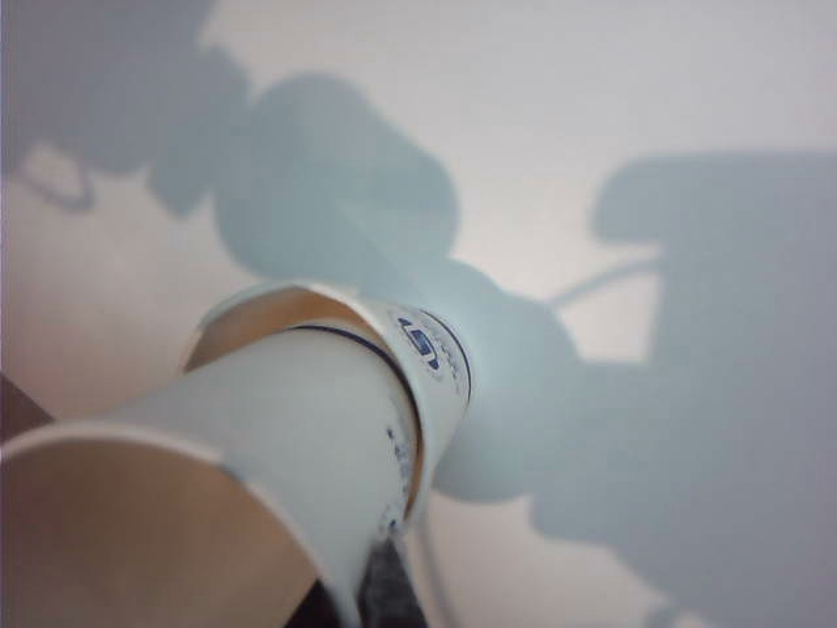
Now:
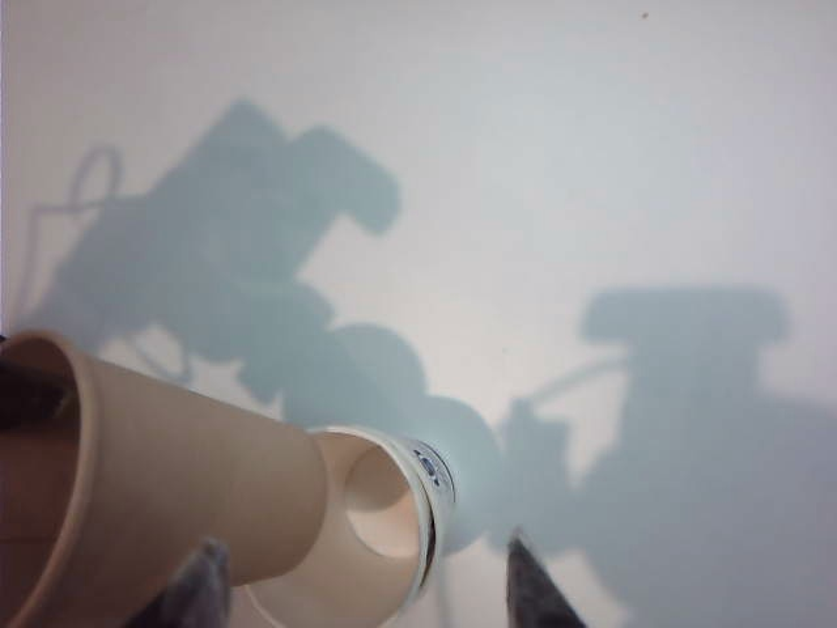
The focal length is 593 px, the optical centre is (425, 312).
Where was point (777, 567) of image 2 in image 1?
out of view
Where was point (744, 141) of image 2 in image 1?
out of view
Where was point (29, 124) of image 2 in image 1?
out of view
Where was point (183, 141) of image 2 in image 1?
out of view
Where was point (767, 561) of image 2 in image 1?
out of view
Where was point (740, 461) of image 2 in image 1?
out of view
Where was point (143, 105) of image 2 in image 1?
out of view
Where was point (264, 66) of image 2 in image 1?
out of view
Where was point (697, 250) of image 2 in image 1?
out of view
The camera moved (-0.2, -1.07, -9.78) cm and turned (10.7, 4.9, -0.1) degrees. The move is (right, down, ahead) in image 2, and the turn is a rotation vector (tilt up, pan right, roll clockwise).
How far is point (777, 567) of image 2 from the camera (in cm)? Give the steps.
In image 1: out of view, so can't triangulate
Estimated depth ≈ 27.2 cm
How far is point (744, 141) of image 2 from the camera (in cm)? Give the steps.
In image 1: out of view, so can't triangulate
Estimated depth ≈ 29.8 cm
